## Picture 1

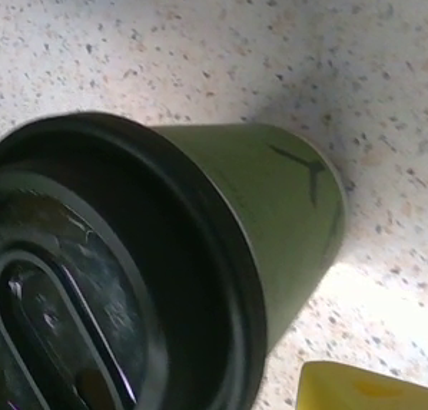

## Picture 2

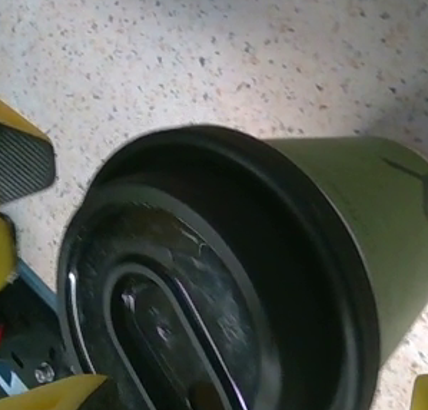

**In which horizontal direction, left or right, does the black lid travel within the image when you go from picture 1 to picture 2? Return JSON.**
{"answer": "right"}

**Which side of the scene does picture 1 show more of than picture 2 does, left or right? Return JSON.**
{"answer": "right"}

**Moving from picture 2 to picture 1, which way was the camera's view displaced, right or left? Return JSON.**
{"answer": "right"}

